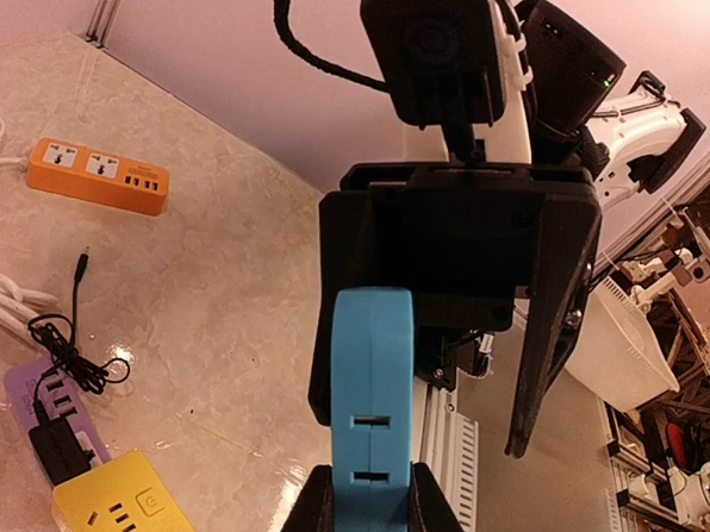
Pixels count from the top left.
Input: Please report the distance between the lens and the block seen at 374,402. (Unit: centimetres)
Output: 8.2 centimetres
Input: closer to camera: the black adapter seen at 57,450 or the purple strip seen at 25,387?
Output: the black adapter
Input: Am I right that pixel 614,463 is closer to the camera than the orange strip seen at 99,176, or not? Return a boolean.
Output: false
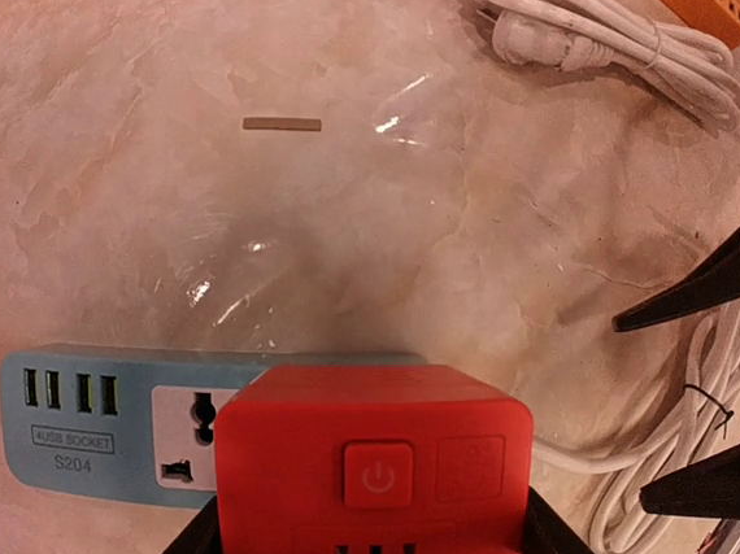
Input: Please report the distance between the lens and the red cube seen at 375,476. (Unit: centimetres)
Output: 7.4 centimetres
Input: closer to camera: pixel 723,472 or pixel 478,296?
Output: pixel 723,472
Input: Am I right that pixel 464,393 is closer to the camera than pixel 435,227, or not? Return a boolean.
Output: true
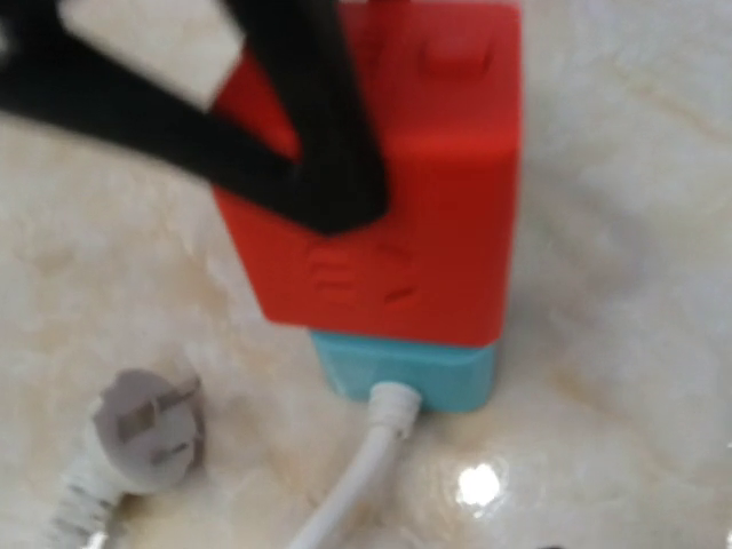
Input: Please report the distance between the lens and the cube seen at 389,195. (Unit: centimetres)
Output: 9.8 centimetres
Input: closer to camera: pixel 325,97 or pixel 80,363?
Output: pixel 325,97
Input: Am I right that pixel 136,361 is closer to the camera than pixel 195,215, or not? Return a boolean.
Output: true
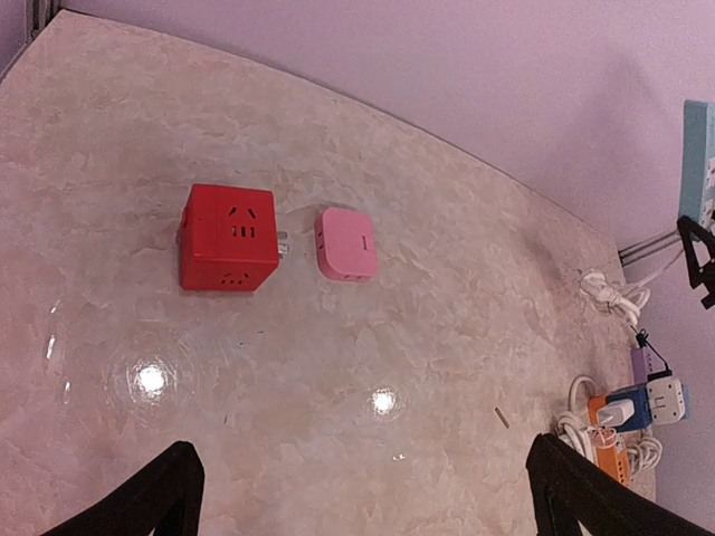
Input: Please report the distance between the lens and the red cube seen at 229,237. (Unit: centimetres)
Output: 24.5 centimetres
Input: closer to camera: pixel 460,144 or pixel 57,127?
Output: pixel 57,127
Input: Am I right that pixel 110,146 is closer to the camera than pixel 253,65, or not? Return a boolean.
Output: true
